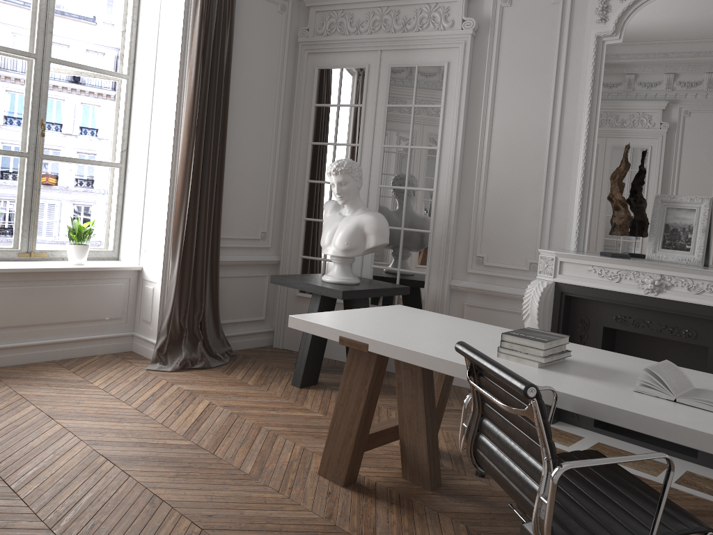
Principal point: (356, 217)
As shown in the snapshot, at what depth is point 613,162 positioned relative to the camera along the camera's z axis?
424 cm

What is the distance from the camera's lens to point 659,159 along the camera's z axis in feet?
13.2

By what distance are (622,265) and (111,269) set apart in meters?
3.65

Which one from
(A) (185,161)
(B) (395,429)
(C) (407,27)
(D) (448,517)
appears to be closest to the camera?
(D) (448,517)

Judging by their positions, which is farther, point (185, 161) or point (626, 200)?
point (185, 161)

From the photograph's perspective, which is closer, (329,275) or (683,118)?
(683,118)

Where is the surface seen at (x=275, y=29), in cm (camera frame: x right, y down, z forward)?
(-71, -164, 536)

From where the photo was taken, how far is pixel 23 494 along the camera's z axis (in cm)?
257

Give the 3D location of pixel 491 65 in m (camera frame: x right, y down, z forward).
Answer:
(1.05, -1.18, 4.76)

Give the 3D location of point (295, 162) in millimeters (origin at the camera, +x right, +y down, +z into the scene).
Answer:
(-540, -486, 5452)

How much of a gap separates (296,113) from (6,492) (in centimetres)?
367

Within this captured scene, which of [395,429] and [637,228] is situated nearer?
[395,429]

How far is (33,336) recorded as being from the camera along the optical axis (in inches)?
174

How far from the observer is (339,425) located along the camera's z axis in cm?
293

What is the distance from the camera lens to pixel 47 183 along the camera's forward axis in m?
7.37

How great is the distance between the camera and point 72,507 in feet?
8.25

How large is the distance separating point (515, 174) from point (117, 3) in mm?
5696

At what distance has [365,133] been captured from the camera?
17.0 feet

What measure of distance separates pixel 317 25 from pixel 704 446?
4.49 meters

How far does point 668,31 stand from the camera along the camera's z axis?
4037 mm

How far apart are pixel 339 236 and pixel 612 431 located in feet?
7.33

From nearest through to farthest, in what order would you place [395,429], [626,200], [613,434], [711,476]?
[395,429]
[711,476]
[613,434]
[626,200]

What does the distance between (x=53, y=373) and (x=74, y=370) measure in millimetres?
145
